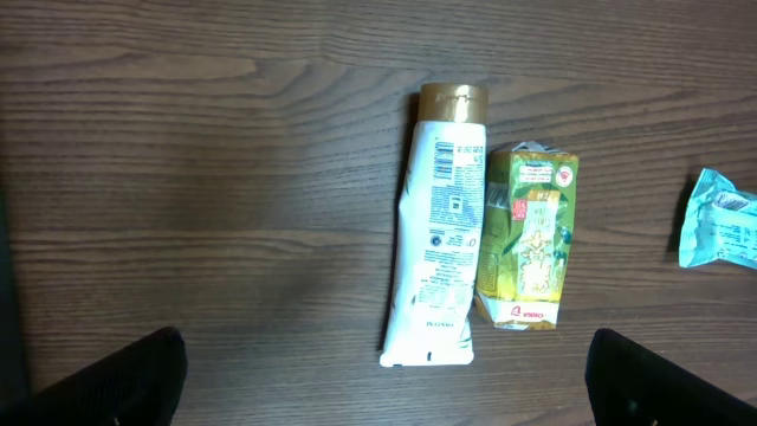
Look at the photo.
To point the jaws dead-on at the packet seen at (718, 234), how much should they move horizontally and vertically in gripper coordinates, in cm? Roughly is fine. 29cm to the right, then 9cm down
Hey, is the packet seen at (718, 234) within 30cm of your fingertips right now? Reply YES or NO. NO
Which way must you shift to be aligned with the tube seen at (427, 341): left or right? right
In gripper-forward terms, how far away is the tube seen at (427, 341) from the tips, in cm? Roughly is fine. 15cm
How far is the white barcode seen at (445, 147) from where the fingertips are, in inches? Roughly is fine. 7in
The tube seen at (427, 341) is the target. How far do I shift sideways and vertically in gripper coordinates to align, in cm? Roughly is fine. 4cm to the right, then 14cm down
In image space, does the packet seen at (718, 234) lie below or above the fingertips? above
